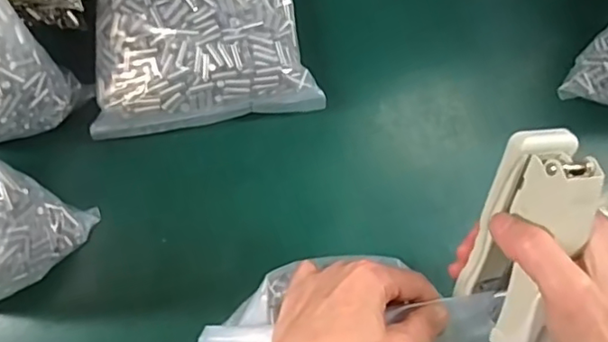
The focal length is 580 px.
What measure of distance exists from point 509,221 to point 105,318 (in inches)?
12.39

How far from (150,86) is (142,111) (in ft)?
0.07

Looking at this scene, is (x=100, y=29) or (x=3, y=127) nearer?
(x=3, y=127)

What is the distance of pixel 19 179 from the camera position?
16.20 inches

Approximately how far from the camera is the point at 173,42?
1.438 feet

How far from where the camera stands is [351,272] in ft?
1.06

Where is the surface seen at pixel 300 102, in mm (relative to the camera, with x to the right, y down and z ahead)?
(-4, -56, 474)

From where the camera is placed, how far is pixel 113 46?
1.450 ft

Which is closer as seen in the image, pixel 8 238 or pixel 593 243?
pixel 593 243

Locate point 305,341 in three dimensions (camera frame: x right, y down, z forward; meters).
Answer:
(0.000, 0.083, 0.293)

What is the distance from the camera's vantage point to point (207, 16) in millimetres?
443

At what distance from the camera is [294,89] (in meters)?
0.47

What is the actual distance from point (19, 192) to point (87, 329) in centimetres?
13.1

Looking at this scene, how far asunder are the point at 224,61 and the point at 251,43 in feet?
0.08

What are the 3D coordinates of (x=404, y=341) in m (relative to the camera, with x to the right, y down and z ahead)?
(0.050, 0.086, 0.311)

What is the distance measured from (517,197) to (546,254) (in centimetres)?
3.7

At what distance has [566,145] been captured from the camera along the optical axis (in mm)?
314

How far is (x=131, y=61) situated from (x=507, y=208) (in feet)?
0.94

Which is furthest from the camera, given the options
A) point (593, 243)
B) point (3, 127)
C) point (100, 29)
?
point (100, 29)

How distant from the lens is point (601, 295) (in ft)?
0.95

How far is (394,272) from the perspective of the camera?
1.089 feet

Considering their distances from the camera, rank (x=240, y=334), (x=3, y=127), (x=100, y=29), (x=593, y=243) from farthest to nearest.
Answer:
(x=100, y=29), (x=3, y=127), (x=240, y=334), (x=593, y=243)
